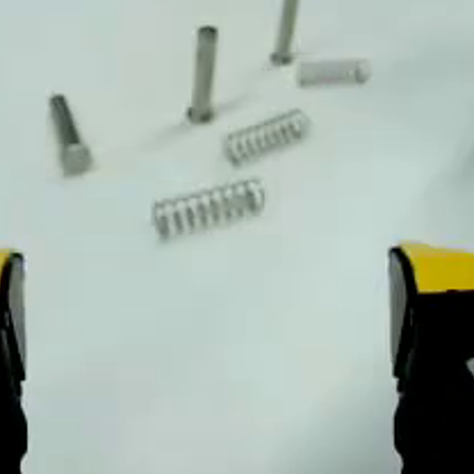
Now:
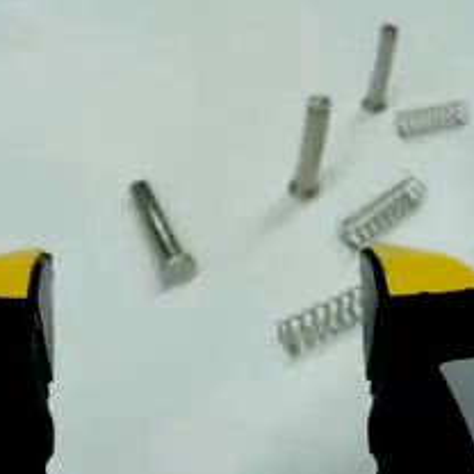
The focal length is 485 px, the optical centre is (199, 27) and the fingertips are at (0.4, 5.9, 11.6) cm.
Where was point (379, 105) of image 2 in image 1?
[285, 59]
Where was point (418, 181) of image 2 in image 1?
[303, 114]
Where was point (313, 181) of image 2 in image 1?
[206, 106]
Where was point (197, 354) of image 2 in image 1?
[83, 227]
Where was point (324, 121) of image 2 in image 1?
[212, 46]
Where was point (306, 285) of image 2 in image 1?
[184, 183]
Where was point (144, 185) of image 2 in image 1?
[61, 99]
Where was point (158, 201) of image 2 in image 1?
[70, 110]
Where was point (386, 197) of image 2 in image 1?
[270, 123]
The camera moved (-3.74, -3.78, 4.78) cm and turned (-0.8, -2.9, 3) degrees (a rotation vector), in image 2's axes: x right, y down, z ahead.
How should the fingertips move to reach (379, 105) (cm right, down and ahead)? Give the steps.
In image 1: (285, 59)
Lens distortion: too large to triangulate
Estimated depth ≈ 30.3 cm
Right of the camera ≈ 11.9 cm
Down from the camera ≈ 5.2 cm
From the fingertips = (right, down, depth) - fingertips = (11.9, 5.2, 30.3) - (0.4, 5.9, 11.6) = (11.5, -0.7, 18.7) cm
Would the fingertips close on that exact spot? no
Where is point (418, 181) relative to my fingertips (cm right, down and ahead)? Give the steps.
In image 1: (303, 114)
Lens distortion: too large to triangulate
Estimated depth ≈ 23.0 cm
Right of the camera ≈ 11.6 cm
Down from the camera ≈ 8.2 cm
From the fingertips = (right, down, depth) - fingertips = (11.6, 8.2, 23.0) - (0.4, 5.9, 11.6) = (11.2, 2.3, 11.4) cm
Would the fingertips close on that exact spot? no
